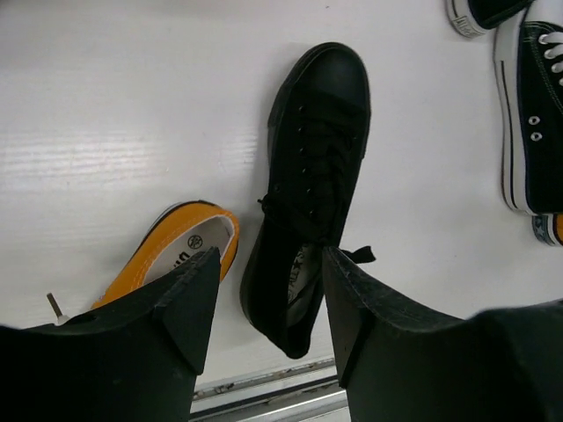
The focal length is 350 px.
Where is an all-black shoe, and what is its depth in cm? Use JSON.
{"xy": [312, 176], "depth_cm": 26.2}
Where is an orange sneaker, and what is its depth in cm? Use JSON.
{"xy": [181, 247], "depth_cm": 26.2}
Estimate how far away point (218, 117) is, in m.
0.287
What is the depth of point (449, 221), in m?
0.378
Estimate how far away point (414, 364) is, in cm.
5.1
